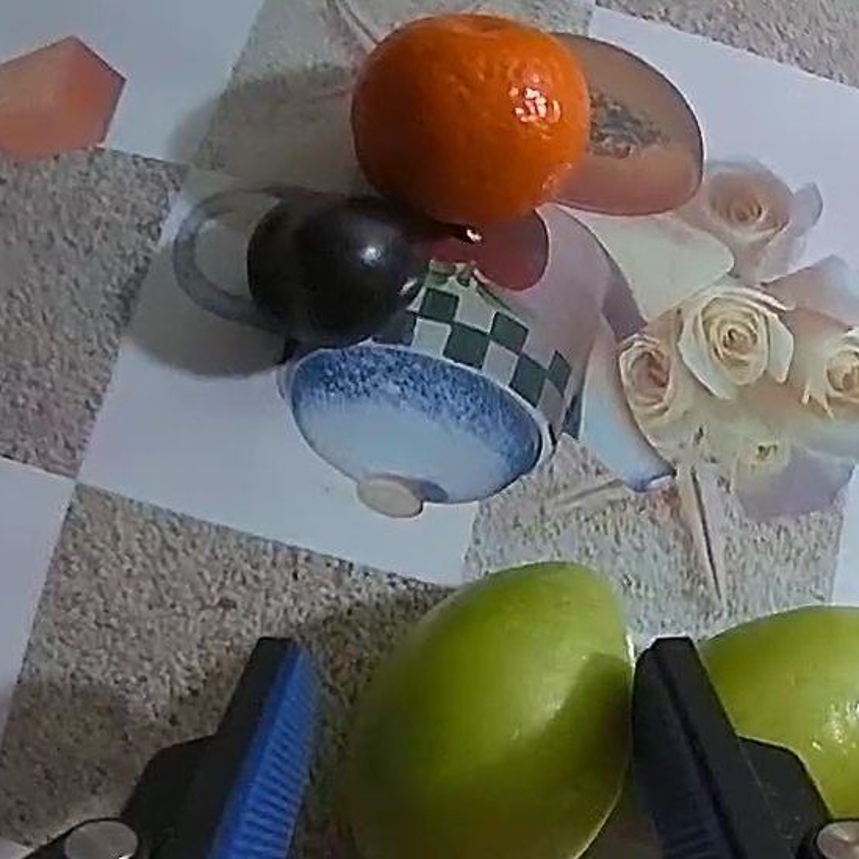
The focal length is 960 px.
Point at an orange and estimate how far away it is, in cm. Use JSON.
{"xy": [468, 110], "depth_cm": 14.4}
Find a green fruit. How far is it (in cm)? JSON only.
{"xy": [487, 753], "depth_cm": 10.8}
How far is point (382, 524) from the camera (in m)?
0.157
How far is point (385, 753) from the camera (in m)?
0.110
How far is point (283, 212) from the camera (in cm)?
14.8
